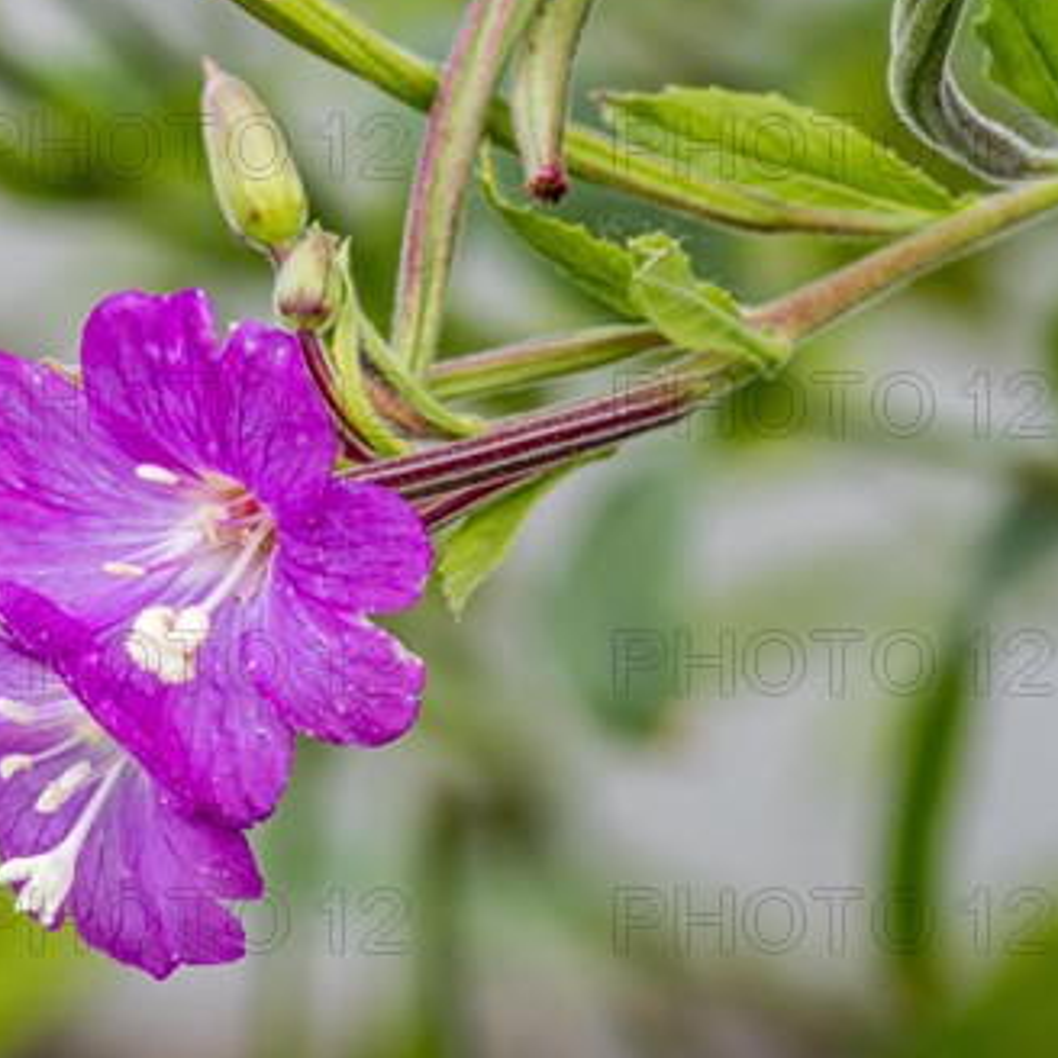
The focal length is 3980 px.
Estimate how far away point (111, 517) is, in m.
0.181
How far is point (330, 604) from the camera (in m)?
0.174
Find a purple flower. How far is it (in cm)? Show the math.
Pixel: (191, 543)
Edge pixels: (11, 356), (353, 743)
Size in the image = sqrt((353 - 11)^2 + (743 - 356)^2) = 516 px
Real size: about 2.3 cm
Depth = focal length * real size / size in the image = 3980 * 2.3 / 516 = 17.7 cm
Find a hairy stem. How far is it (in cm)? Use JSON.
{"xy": [982, 224], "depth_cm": 19.2}
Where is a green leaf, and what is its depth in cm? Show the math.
Pixel: (775, 153)
Edge pixels: (598, 98), (953, 204)
Size in the image = sqrt((953 - 598)^2 + (204 - 98)^2) = 370 px
Real size: about 1.8 cm
Depth = focal length * real size / size in the image = 3980 * 1.8 / 370 = 19.4 cm
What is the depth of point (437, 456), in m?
0.170
